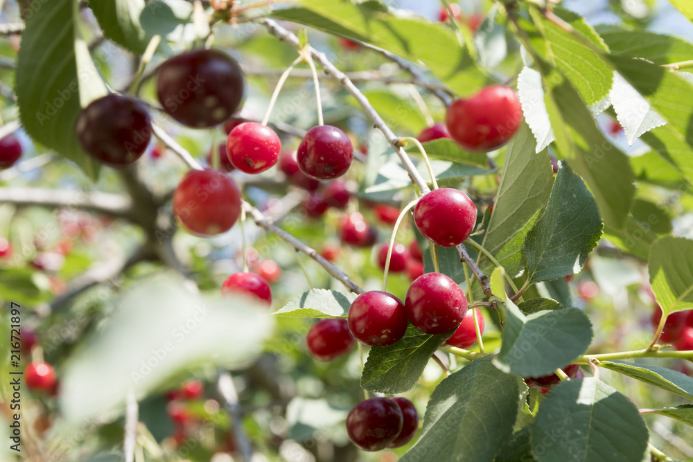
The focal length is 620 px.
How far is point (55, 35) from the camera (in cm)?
17.4
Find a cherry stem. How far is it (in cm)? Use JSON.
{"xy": [392, 240], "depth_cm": 17.8}
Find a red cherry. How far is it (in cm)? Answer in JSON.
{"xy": [200, 87], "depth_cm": 14.2}
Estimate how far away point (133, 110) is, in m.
0.15
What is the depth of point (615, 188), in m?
0.13
